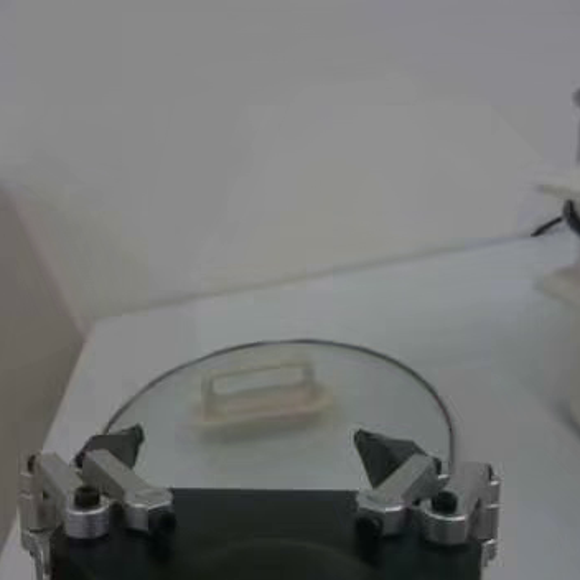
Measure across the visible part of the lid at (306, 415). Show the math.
Actual size: about 28.2 cm
Edge pixels: (116, 415), (449, 415)
Size in the image = 449 - 116 = 333 px
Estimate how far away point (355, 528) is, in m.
0.147
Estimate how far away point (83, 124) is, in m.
0.612
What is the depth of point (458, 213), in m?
0.678
